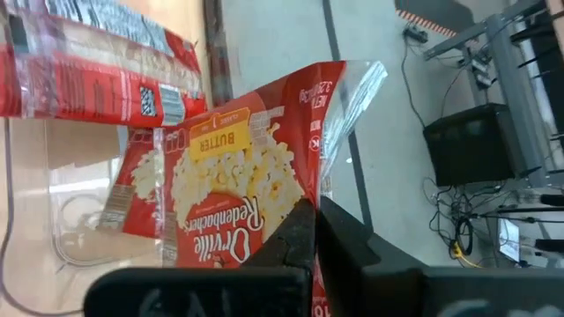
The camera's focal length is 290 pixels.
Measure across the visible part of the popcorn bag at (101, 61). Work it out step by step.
Actual size: about 15.9 cm
Edge pixels: (15, 54), (198, 69)
Size in pixels = sqrt((198 - 15)^2 + (69 - 54)^2) = 184 px
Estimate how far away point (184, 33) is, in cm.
33.6
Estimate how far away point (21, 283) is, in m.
0.221
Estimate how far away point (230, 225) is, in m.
0.133
